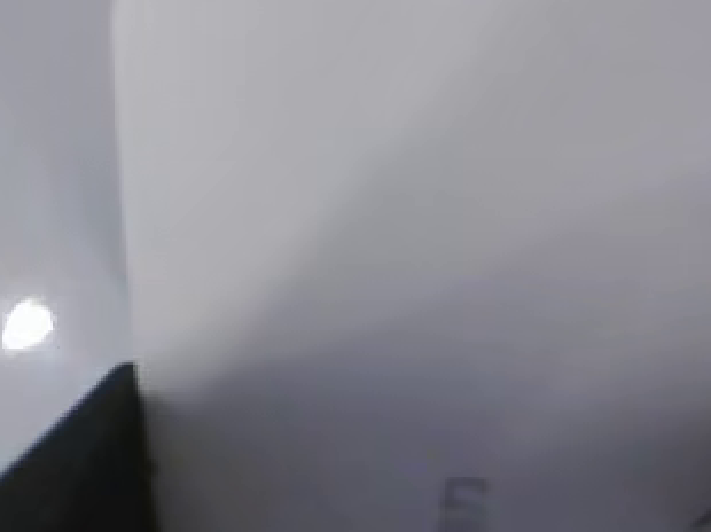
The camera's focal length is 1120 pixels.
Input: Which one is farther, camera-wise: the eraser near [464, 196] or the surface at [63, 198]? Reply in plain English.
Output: The surface at [63, 198] is the more distant one.
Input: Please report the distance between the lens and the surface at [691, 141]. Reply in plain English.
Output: About 9.6 cm.
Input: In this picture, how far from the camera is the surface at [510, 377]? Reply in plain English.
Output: Its depth is about 10.6 cm.
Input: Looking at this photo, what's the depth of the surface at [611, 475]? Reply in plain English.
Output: Its depth is about 10.8 cm.
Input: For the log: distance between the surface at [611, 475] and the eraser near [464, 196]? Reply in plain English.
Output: Close to 3.1 cm.
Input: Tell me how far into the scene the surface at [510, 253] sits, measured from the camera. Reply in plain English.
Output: Estimated at 10.2 cm.
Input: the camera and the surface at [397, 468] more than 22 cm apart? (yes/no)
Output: no
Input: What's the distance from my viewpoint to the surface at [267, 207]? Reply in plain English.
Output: It's 10.3 cm away.
